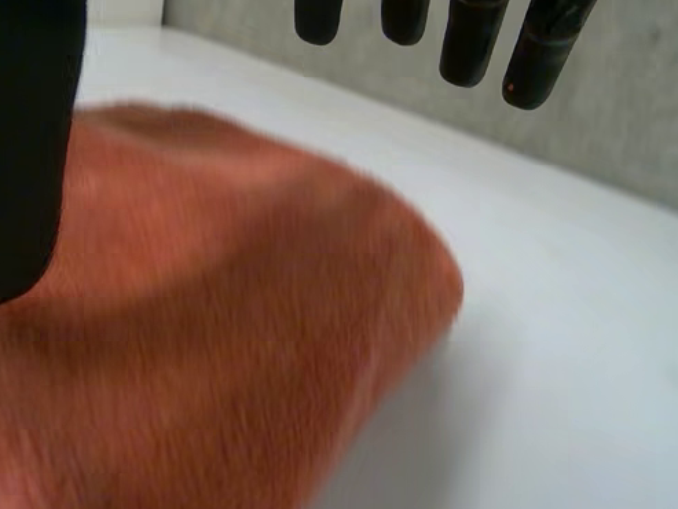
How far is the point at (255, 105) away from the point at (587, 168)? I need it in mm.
363 mm
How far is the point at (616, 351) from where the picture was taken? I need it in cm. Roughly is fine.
29 cm
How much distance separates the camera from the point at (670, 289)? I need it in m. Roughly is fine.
0.38 m
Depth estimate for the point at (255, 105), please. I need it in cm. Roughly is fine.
56 cm
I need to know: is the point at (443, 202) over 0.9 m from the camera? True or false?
False
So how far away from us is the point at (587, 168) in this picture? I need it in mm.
598 mm
